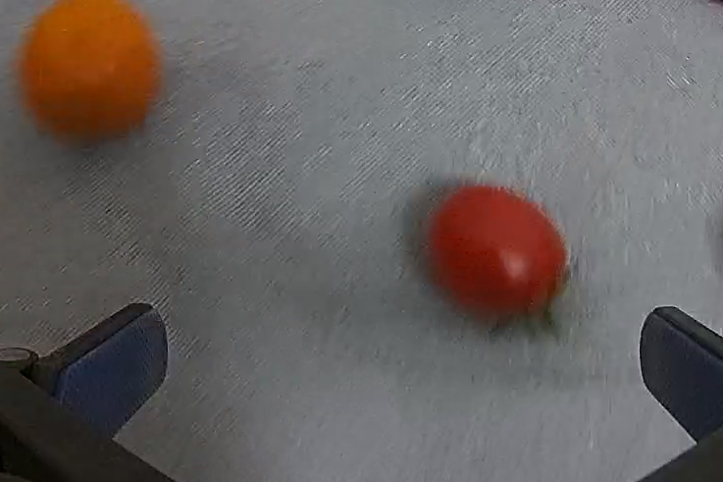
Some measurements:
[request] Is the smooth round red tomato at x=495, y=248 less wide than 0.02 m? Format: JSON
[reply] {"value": false}
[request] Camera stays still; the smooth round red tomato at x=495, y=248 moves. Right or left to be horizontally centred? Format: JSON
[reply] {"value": "left"}
